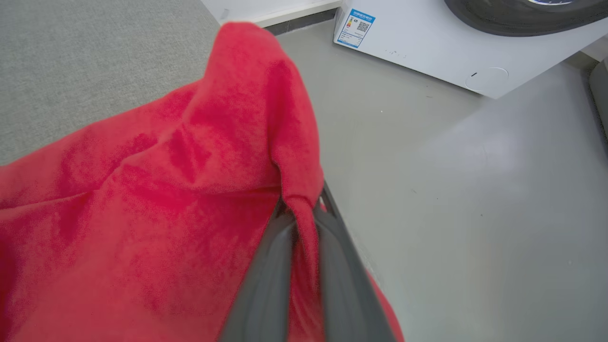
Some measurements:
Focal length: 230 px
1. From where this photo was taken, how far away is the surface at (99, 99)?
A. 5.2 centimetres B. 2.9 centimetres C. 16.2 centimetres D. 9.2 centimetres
C
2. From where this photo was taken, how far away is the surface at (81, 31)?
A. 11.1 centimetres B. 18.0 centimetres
B
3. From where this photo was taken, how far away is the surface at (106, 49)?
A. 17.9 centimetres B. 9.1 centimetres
A
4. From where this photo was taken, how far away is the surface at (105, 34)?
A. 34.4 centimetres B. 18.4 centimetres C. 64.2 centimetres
B
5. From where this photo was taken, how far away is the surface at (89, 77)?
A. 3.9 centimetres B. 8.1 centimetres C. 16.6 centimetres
C
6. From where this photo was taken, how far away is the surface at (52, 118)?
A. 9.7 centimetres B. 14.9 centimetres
B
